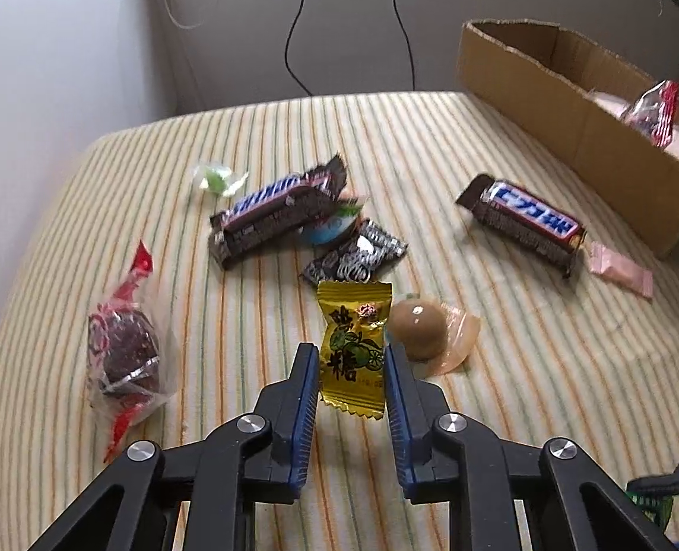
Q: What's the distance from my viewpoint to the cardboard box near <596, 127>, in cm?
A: Roughly 18.0 centimeters from the viewpoint.
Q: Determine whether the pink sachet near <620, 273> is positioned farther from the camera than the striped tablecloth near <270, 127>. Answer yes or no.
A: No.
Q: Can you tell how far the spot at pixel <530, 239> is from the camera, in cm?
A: Estimated at 17.1 centimeters.
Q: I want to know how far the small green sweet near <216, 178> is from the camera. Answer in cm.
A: It's about 20.4 centimeters away.
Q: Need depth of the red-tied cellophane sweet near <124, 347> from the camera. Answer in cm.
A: I'd estimate 11.9 centimeters.
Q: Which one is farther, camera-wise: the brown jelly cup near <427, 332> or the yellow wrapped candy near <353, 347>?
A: The brown jelly cup.
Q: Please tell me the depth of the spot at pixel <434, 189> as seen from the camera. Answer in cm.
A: The depth is 20.7 centimeters.
